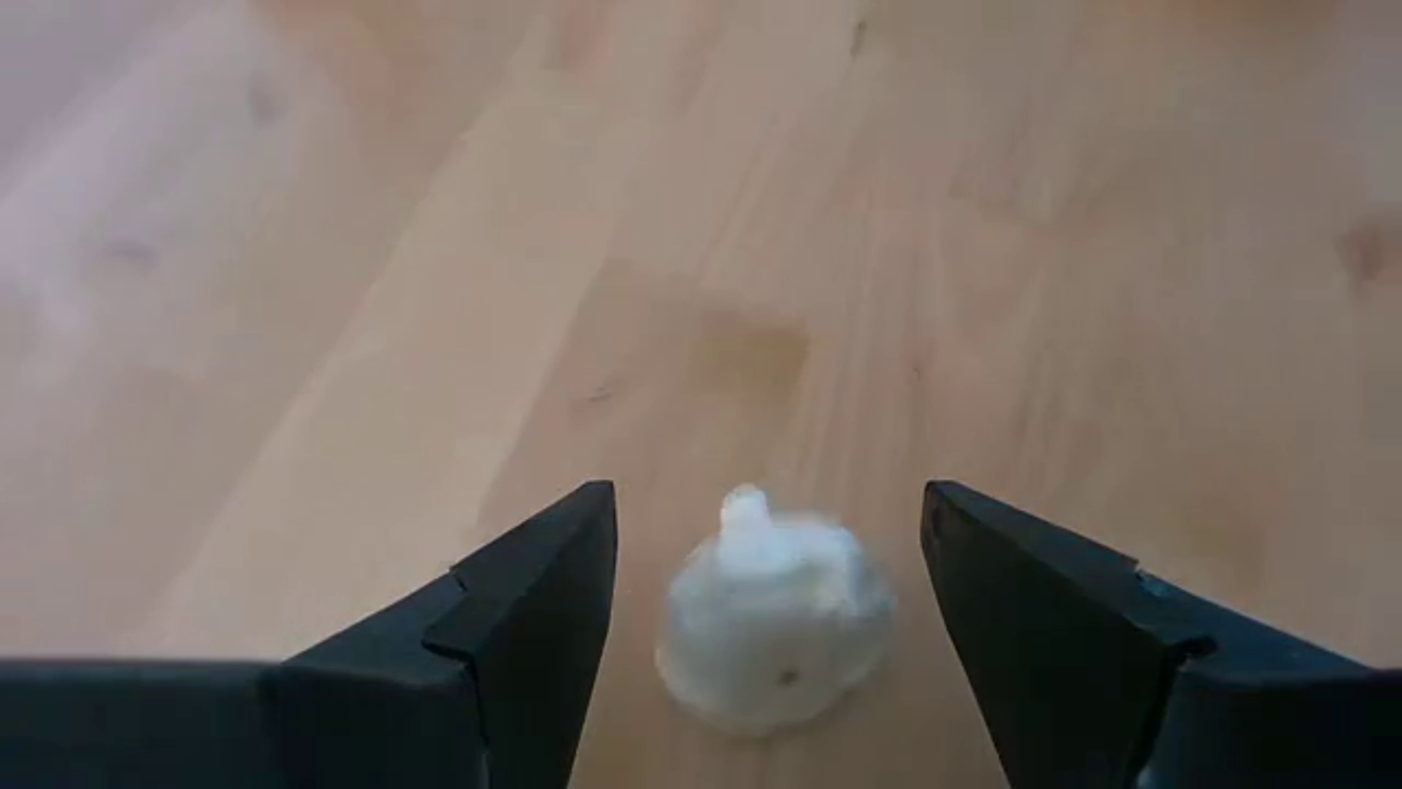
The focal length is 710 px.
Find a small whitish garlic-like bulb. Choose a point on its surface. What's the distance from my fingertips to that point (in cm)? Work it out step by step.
Where the fingertips would meet: at (772, 525), depth: about 11.0 cm
Small whitish garlic-like bulb: at (776, 625), depth: about 9.6 cm
Ahead = object depth - fingertip depth = 9.6 - 11.0 = -1.4 cm
Right of the fingertips: about -0.1 cm
Down from the fingertips: about 1.1 cm
Straight-line distance = sqrt(ahead^2 + right^2 + down^2) = sqrt((-1.4)^2 + (-0.1)^2 + 1.1^2) = 1.8 cm
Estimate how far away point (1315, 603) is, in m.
0.128
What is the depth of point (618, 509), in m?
0.133
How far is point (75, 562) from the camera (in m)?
0.128
